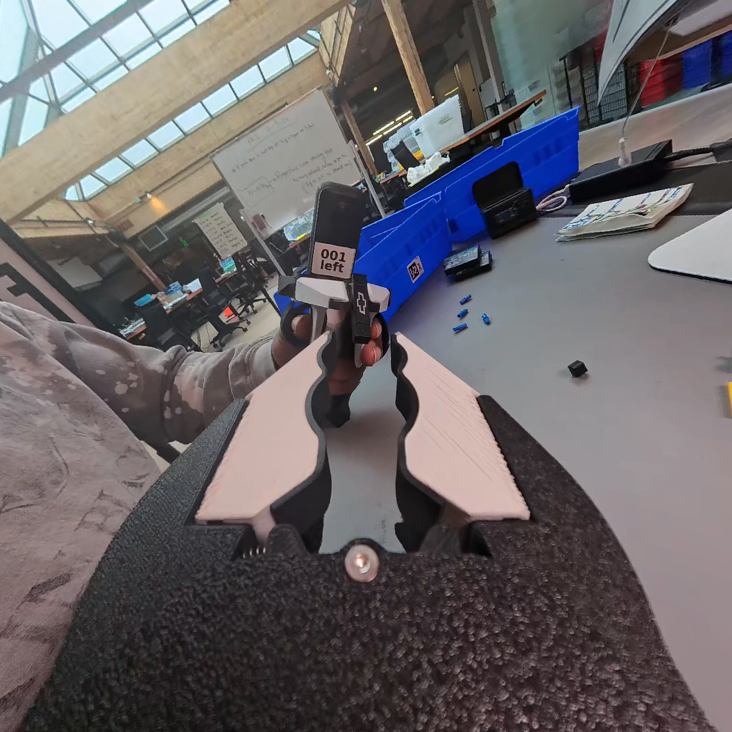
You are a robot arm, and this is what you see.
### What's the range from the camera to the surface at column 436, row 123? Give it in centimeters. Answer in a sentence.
The range from the camera to the surface at column 436, row 123 is 381.9 centimeters.

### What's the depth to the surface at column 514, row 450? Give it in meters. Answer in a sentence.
The surface at column 514, row 450 lies at roughly 0.078 meters from the camera.

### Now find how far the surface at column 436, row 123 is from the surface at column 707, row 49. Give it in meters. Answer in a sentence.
The Euclidean distance from the surface at column 707, row 49 to the surface at column 436, row 123 measures 2.583 meters.

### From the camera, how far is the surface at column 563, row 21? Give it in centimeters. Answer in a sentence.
The surface at column 563, row 21 appears at a camera distance of 374.9 centimeters.

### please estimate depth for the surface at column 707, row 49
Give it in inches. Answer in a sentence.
The range from the camera to the surface at column 707, row 49 is 117.5 inches.

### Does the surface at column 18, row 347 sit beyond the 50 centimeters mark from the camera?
nope

